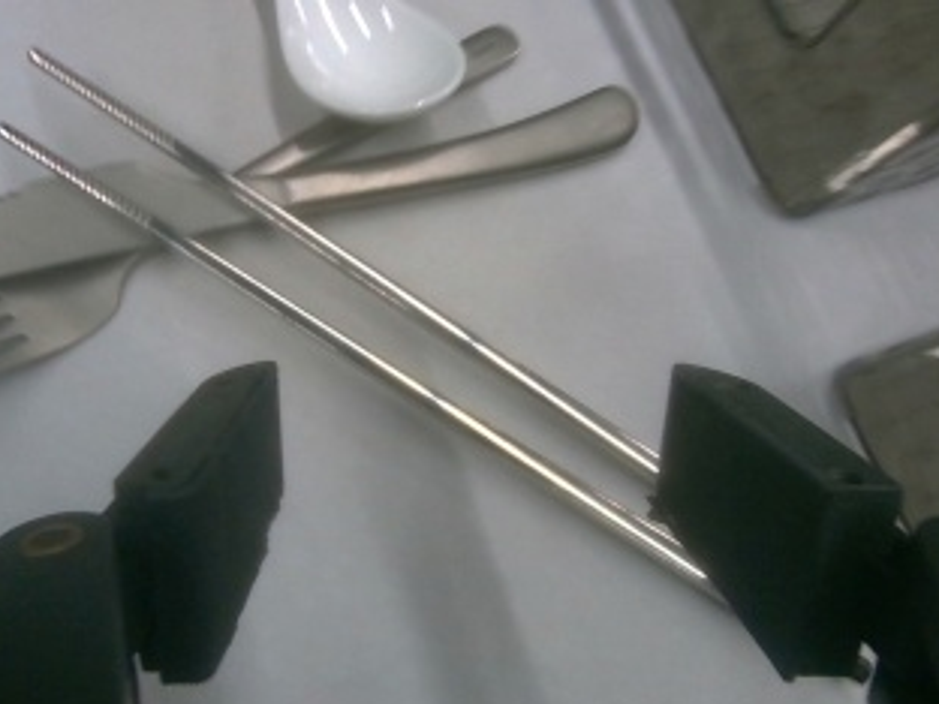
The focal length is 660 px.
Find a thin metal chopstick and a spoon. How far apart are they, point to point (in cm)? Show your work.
Thin metal chopstick: pixel (627, 521), depth ~ 16.3 cm
Spoon: pixel (374, 58), depth ~ 17.3 cm
Offset in the image plane ~ 13.6 cm
Depth offset = 17.3 - 16.3 = 1.0 cm
Distance = sqrt(offset in the image plane**2 + depth offset**2) = sqrt(13.6**2 + 1.0**2) = 13.6 cm
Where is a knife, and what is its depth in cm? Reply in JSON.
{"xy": [7, 236], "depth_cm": 14.8}
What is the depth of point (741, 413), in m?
0.082
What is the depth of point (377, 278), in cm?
17.0
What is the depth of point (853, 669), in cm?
7.1
